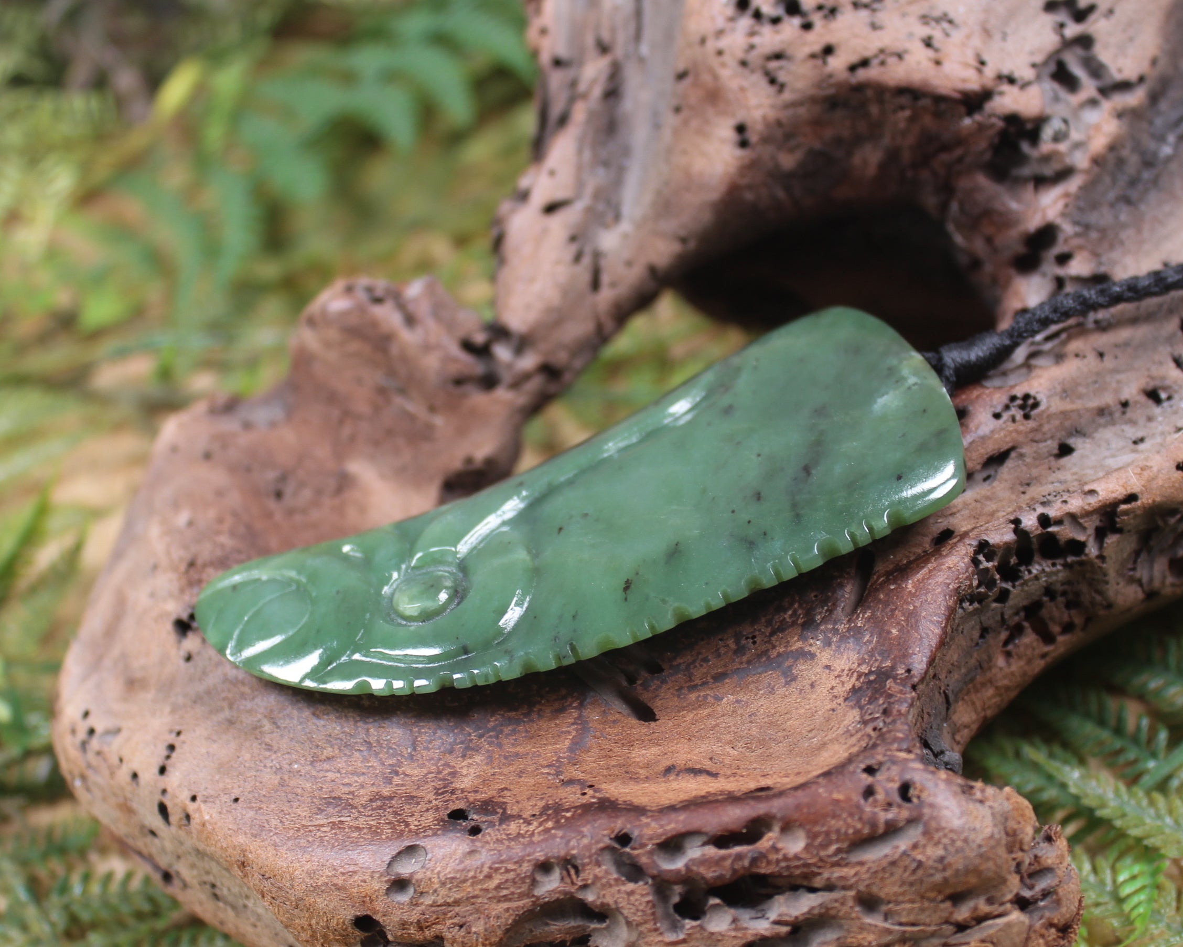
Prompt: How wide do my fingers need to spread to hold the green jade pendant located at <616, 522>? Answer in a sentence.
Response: My estimate is 2.2 centimetres.

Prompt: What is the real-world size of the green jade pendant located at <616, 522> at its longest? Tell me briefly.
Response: Looks like 8.6 centimetres.

